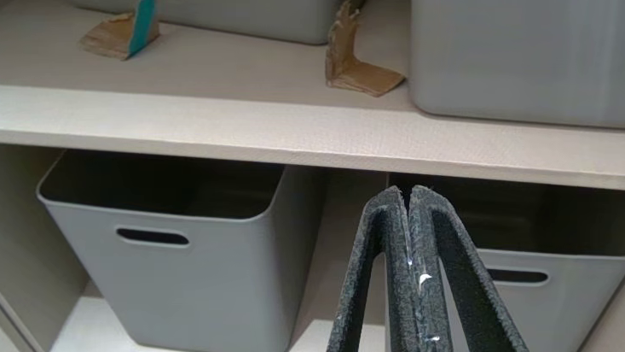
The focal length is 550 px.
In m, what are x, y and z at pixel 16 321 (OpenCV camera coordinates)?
(-0.375, 0.186, 0.716)

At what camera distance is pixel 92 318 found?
829 mm

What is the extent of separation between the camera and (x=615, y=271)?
512 millimetres

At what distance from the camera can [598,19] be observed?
39.3 centimetres

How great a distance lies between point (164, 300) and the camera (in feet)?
2.26

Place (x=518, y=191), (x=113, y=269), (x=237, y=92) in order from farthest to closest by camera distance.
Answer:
(x=518, y=191) > (x=113, y=269) > (x=237, y=92)

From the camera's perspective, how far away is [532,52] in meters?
0.42

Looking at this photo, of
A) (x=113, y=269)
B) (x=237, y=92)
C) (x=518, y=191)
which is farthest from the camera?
(x=518, y=191)

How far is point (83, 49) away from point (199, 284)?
28.0 cm

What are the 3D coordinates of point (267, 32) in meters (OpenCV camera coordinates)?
(-0.046, -0.148, 0.594)

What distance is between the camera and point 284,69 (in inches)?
22.06

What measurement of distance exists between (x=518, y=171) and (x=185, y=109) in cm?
29.7

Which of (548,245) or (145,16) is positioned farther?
(548,245)

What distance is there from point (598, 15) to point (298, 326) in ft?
1.88

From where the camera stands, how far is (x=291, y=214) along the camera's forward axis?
2.134 feet

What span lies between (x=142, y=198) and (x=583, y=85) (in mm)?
583

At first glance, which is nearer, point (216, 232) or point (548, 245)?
point (216, 232)

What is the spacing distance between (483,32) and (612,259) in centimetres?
25.6

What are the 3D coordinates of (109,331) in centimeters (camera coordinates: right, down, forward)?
(-29.5, 22.6, 81.1)

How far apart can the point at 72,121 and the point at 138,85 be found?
0.234ft

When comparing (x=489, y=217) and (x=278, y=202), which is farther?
(x=489, y=217)

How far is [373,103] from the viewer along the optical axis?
50.9 cm

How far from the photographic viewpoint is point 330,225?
35.96 inches
